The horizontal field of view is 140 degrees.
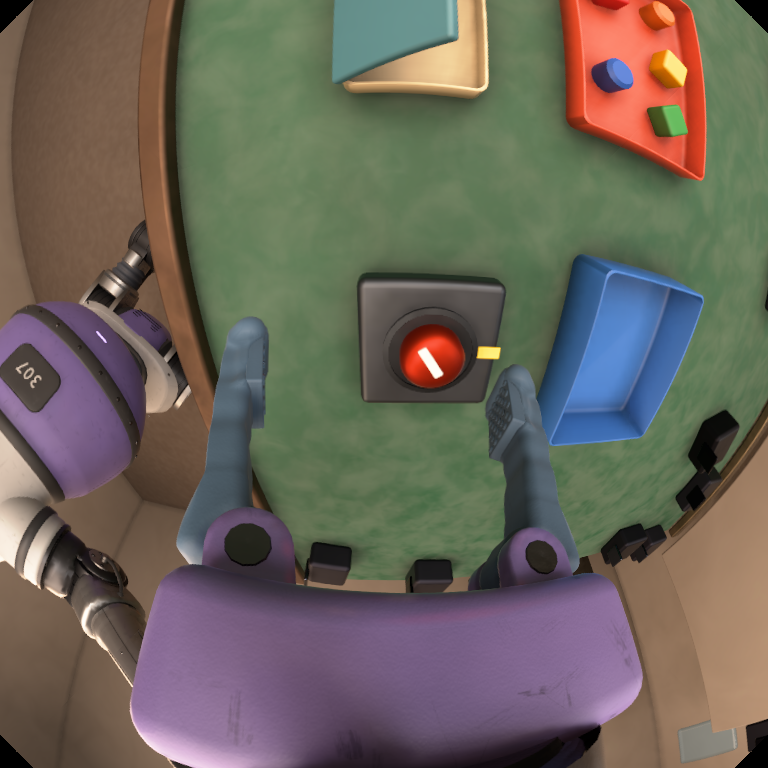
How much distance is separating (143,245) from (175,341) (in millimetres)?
694

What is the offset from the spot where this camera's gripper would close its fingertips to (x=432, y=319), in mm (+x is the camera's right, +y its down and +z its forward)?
(40, -46, 121)

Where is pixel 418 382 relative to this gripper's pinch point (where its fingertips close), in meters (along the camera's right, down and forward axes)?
(0.029, 0.006, 0.131)

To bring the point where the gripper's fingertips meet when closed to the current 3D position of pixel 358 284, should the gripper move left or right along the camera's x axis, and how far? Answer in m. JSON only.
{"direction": "left", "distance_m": 0.022}

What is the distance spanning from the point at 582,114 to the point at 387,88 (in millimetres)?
156

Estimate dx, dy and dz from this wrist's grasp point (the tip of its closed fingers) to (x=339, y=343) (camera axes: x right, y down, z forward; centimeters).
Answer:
(-4.5, -3.3, 17.4)

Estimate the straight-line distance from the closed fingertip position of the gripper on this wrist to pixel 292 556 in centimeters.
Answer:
9.5

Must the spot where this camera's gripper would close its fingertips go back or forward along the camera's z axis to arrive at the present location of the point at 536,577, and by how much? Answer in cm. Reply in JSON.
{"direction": "back", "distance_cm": 8.1}

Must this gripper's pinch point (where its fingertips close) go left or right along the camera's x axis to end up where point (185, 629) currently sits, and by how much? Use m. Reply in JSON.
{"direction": "left", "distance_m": 0.027}

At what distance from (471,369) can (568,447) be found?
0.812 ft

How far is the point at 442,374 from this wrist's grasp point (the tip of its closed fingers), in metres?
0.128

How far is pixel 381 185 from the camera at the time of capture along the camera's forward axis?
0.223 metres

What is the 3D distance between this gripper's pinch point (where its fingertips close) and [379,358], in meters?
0.150

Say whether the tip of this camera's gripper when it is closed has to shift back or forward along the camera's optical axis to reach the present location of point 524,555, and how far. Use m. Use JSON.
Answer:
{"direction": "back", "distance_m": 0.076}

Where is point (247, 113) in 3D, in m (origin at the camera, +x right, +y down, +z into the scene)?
(-0.116, -0.230, 0.178)

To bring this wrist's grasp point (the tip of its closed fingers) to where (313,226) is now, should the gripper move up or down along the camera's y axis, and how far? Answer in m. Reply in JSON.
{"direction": "up", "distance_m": 0.129}

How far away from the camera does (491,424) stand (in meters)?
0.127

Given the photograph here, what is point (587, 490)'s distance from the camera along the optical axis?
47.1cm

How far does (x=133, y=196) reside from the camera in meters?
0.840

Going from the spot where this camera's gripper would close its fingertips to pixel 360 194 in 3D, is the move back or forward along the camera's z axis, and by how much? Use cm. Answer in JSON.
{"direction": "forward", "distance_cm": 9.2}
